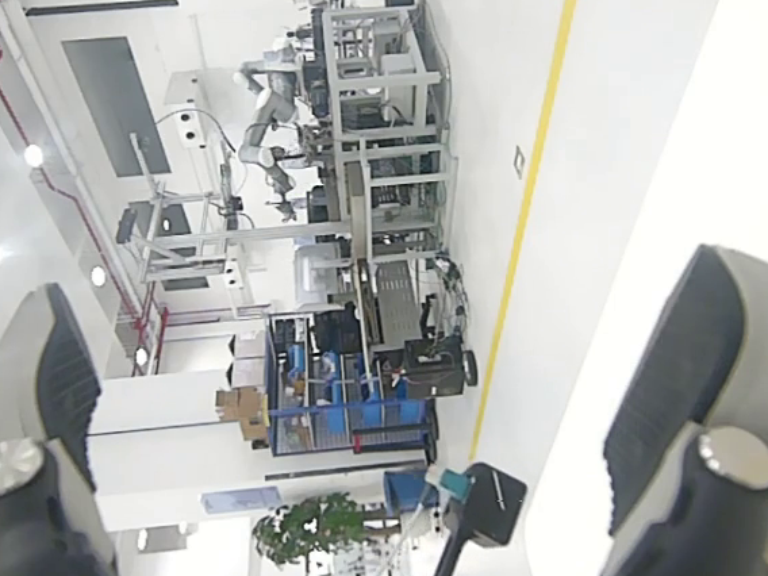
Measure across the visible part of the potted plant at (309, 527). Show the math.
Physical size: about 113.4 cm
Endpoints: (256, 545), (363, 510)
Apparent size = sqrt((363 - 256)^2 + (545 - 510)^2) = 113 px
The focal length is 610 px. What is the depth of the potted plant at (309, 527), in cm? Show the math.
Depth = focal length * physical size / apparent size = 610 * 113.4 / 113 = 612.2 cm
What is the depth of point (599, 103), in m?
2.02
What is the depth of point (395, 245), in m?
4.62
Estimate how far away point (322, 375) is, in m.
5.40
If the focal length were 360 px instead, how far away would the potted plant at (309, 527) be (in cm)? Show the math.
Depth = focal length * physical size / apparent size = 360 * 113.4 / 113 = 361.3 cm
